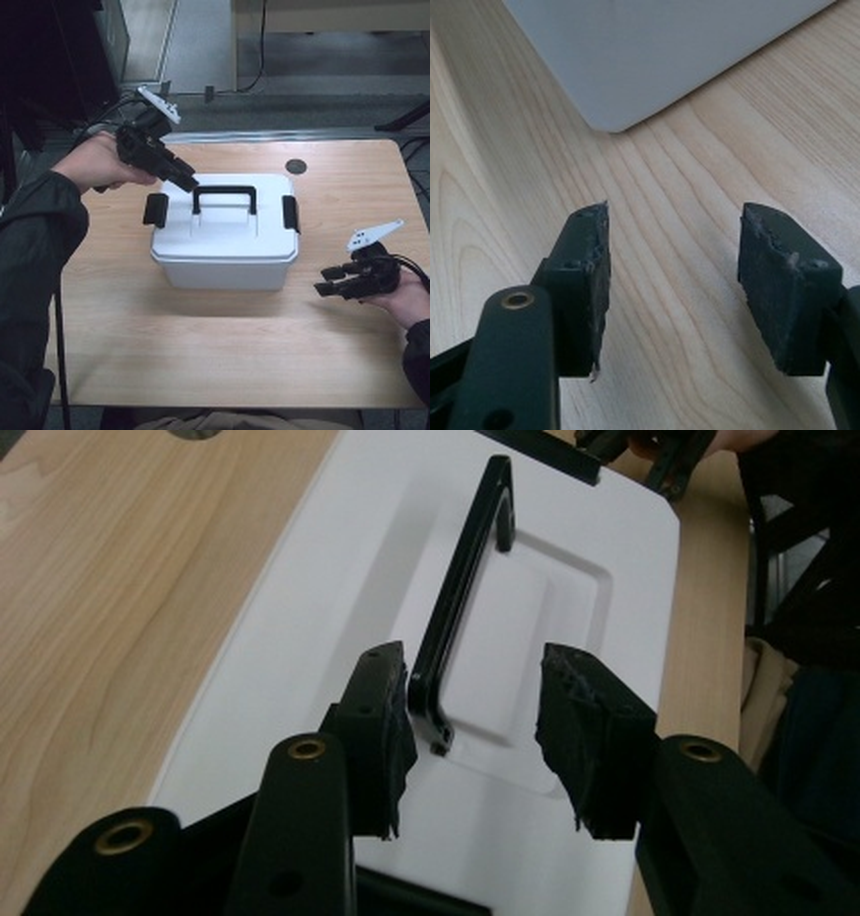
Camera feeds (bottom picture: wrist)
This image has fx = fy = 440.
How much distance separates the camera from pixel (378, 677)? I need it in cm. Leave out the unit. 9.1
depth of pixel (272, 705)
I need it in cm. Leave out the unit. 16.9
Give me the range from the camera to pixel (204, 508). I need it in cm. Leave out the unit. 32.3
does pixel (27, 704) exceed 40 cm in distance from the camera No.
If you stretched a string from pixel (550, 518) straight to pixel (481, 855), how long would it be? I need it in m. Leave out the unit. 0.164
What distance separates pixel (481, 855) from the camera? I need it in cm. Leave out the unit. 16.3
